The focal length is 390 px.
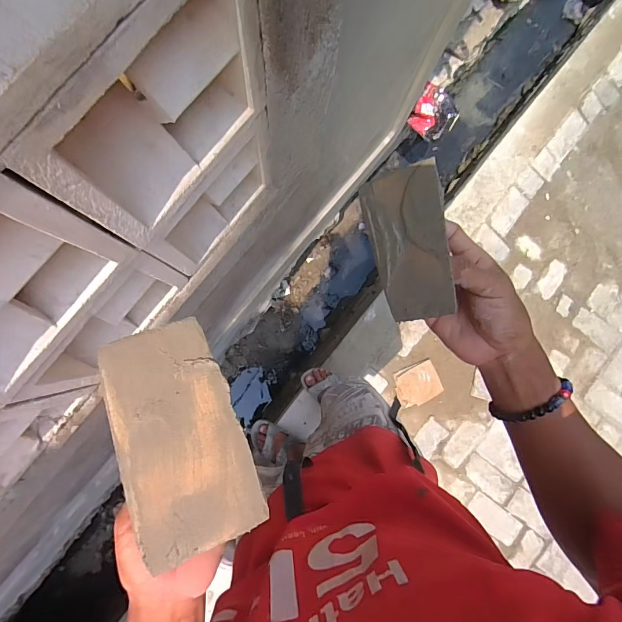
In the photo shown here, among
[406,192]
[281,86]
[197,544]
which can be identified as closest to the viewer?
[197,544]

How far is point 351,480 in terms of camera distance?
0.43 m

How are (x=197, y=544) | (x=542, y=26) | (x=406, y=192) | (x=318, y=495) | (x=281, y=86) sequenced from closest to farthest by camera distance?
(x=197, y=544)
(x=406, y=192)
(x=281, y=86)
(x=318, y=495)
(x=542, y=26)

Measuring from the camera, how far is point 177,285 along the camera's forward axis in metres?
0.56

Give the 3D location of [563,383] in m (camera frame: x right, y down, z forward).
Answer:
(0.217, 0.062, 0.332)

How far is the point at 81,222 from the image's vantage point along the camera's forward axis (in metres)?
0.28

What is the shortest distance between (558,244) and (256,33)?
4.985 ft

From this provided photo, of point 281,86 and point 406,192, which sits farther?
point 281,86

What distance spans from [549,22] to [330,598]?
7.604ft

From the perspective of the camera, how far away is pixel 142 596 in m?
0.27

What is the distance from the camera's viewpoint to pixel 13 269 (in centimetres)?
27.7

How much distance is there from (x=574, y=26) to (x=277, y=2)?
2137 millimetres

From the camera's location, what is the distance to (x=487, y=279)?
30.1cm

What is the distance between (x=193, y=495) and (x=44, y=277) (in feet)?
0.80

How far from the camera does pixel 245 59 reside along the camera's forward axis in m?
0.32

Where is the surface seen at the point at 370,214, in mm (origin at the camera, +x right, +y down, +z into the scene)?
(49, -79, 317)

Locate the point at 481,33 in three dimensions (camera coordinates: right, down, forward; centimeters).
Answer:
(61.2, -99.6, 138.4)

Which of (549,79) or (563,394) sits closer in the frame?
(563,394)

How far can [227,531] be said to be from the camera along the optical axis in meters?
0.27

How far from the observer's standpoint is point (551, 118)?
145.1cm

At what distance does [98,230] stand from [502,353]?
342 mm

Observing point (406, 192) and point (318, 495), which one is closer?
point (406, 192)

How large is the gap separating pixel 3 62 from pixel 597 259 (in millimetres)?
1748
